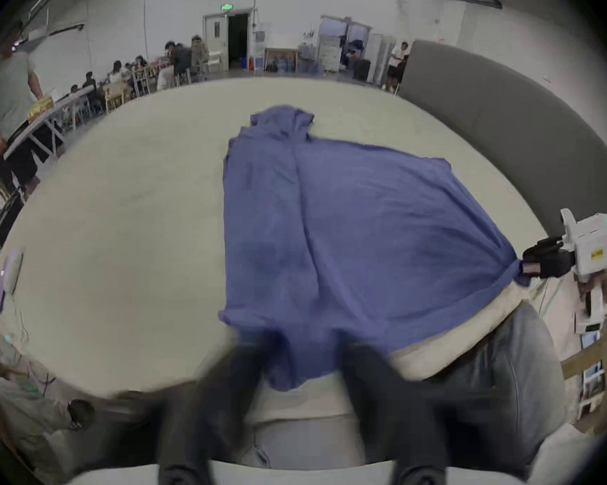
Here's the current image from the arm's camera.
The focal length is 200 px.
- estimated 3D distance, the surface at (472, 230) to the surface at (232, 98): 83.2 cm
- the surface at (413, 200) → the surface at (264, 67) length: 664.8 cm
- Euclidean distance the surface at (165, 200) to the surface at (146, 191): 5.9 cm
- camera depth of the surface at (146, 191): 26.5 cm
- depth to the surface at (472, 230): 27.6 cm
- the surface at (264, 67) depth value: 435.7 cm
- the surface at (232, 98) z-depth: 59.7 cm
